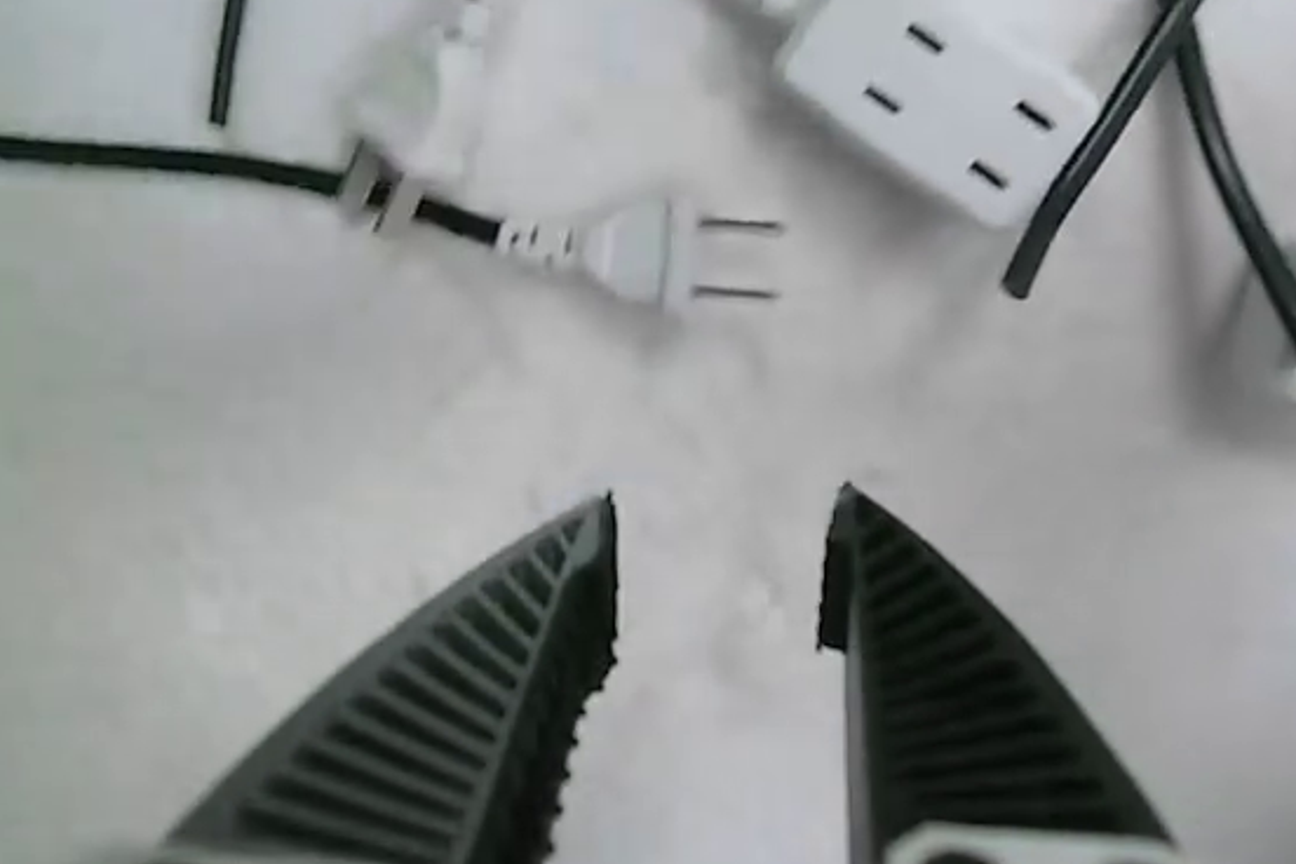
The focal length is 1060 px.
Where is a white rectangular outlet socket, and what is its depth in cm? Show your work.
Position in the image: (973, 118)
Edges: (806, 14), (1057, 171)
Apparent size = sqrt((1057 - 806)^2 + (171 - 14)^2) = 296 px
Actual size: about 4.7 cm
Depth = focal length * actual size / apparent size = 1060 * 4.7 / 296 = 16.8 cm
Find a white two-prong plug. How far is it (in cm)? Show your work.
Position in the image: (635, 247)
Edges: (629, 301), (652, 198)
Apparent size = sqrt((652 - 629)^2 + (301 - 198)^2) = 106 px
Actual size: about 1.8 cm
Depth = focal length * actual size / apparent size = 1060 * 1.8 / 106 = 18.0 cm
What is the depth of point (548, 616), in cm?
10.6
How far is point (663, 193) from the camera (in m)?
0.182
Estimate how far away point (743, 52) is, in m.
0.171
